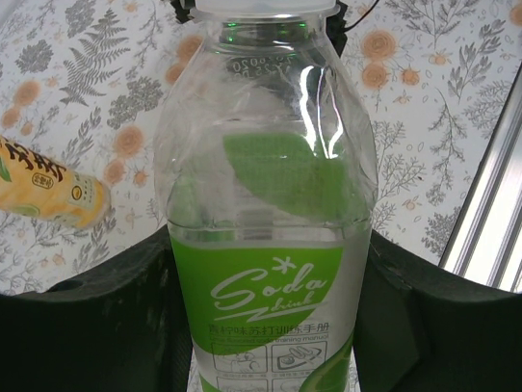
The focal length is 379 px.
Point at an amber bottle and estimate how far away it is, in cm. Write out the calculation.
Pixel: (30, 181)
Edges: (24, 215), (39, 154)
Size in the image = √((39 - 24)² + (215 - 154)²) = 63 px
True size ≈ 6.0 cm
Depth = focal length · true size / size in the image = 379 · 6.0 / 63 = 36.1 cm
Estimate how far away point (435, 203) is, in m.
0.38
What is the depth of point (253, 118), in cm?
8.1
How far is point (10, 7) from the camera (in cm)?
61.1
